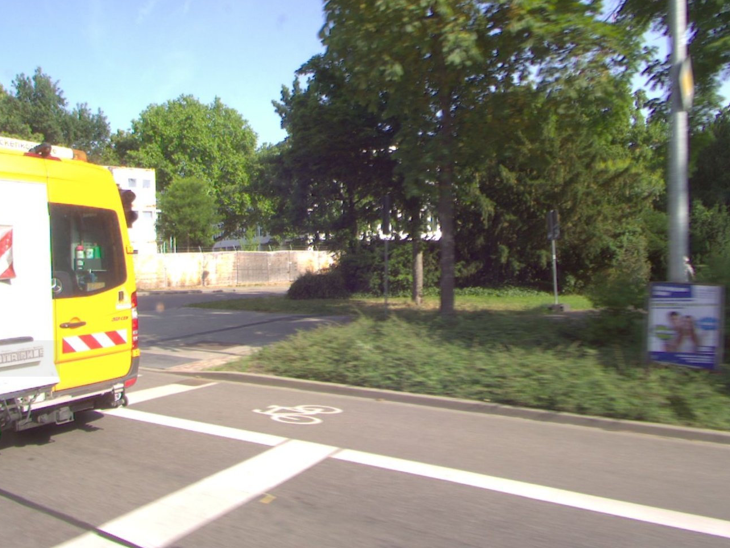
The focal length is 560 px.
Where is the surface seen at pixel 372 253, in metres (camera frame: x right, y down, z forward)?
(0.29, -0.84, 23.87)

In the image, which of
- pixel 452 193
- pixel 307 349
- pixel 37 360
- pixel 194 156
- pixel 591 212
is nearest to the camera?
pixel 37 360

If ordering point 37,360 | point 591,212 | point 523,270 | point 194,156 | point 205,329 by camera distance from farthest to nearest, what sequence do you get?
point 194,156 > point 523,270 > point 591,212 > point 205,329 > point 37,360

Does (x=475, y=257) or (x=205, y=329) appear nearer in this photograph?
(x=205, y=329)

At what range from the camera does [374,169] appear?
1942cm

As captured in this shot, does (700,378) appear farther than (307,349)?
No

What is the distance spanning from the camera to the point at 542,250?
72.9 ft

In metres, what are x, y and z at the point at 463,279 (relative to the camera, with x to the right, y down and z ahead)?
(4.06, 0.20, 23.41)

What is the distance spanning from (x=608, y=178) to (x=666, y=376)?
18.7 meters

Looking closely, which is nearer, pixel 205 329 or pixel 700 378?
pixel 700 378

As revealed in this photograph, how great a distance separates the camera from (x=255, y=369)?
8.14m

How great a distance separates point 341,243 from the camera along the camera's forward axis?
26.2 metres

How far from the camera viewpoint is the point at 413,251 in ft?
75.6

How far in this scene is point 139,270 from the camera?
5426 mm

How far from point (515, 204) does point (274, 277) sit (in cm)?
2008

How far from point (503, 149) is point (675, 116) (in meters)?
3.15

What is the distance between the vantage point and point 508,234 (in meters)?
25.9

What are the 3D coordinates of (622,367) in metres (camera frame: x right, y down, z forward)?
(3.11, 1.09, 6.98)

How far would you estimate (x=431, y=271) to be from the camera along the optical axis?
24.6 m

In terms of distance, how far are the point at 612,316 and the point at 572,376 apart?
3011 mm

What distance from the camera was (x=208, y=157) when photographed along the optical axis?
56844 mm

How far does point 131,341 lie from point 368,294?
1774 centimetres

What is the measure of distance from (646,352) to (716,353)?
157 cm
